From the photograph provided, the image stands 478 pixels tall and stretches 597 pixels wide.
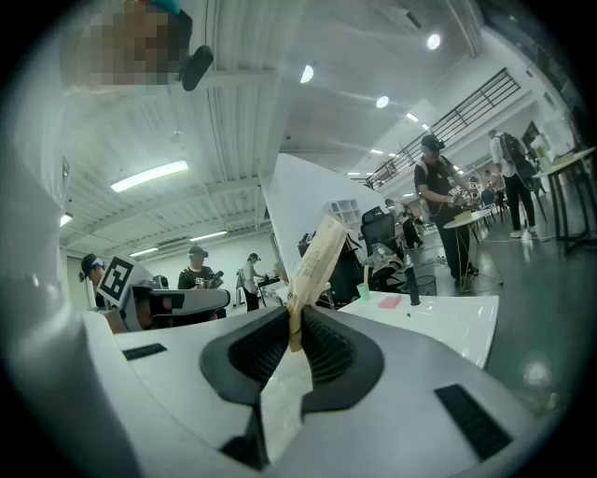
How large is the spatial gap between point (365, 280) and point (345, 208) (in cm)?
298.3

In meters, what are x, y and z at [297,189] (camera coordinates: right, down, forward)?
(-0.049, -1.089, 3.221)

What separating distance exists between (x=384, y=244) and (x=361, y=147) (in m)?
6.158

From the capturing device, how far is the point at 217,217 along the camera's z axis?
3837mm

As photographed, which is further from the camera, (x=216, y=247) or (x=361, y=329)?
(x=216, y=247)

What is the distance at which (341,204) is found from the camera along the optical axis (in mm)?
3476

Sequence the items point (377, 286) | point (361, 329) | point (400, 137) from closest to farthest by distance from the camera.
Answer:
point (361, 329), point (377, 286), point (400, 137)

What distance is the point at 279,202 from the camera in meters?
2.411

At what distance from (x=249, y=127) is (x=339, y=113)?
15.147 ft

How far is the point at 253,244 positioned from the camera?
16.225ft

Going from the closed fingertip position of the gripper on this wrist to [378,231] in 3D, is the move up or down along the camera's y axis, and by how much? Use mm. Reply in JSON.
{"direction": "up", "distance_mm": 109}

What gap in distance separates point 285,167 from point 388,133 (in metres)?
5.109

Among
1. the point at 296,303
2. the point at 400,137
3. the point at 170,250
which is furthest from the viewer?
the point at 400,137

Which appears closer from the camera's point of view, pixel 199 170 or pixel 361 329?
pixel 361 329

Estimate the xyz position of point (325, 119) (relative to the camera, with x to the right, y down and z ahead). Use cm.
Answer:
(98.1, -440.3, 439.6)

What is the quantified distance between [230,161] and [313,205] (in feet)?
6.418

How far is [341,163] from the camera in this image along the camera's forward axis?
6527 millimetres

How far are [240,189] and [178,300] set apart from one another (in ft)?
9.420

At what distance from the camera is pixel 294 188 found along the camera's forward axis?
3202 millimetres

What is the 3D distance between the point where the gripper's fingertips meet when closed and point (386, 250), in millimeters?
1832

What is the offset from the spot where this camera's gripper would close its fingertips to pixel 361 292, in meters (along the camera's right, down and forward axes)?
(0.390, 0.300, 0.683)

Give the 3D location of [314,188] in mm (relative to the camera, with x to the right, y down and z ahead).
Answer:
(395, -1192, 3441)

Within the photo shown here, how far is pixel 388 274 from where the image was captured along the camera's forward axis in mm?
1270

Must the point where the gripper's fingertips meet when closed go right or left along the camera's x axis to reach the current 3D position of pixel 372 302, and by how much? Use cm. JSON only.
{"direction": "right", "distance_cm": 43.6}

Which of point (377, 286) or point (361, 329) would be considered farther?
point (377, 286)

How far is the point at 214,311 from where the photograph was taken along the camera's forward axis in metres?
0.158

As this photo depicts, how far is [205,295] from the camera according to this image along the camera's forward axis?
0.514ft
